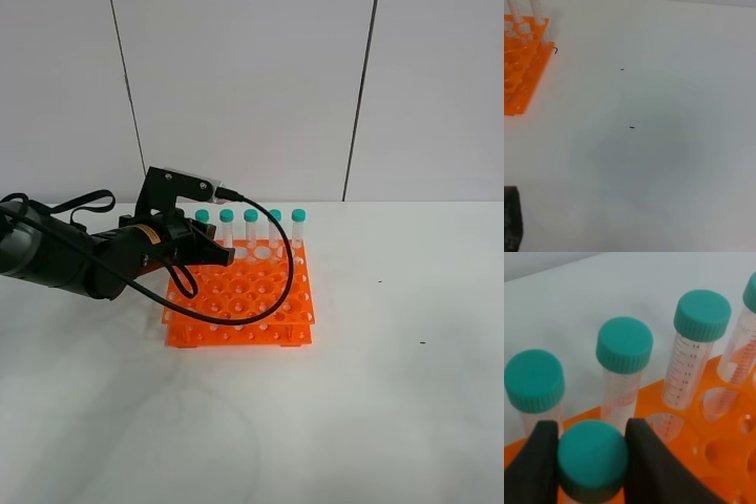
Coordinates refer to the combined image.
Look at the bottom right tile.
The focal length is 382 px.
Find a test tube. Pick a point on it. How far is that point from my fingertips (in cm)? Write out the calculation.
Where the fingertips would meet: at (592, 448), depth: about 12.4 cm
Test tube: at (591, 458), depth: about 10.5 cm
Forward = object depth - fingertip depth = 10.5 - 12.4 = -1.9 cm
Right of the fingertips: about -0.1 cm
Down from the fingertips: about -0.2 cm
Total distance = sqrt(forward^2 + right^2 + down^2) = sqrt((-1.9)^2 + (-0.1)^2 + (-0.2)^2) = 1.9 cm
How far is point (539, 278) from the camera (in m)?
0.408
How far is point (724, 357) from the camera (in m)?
0.251
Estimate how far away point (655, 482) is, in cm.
8.5
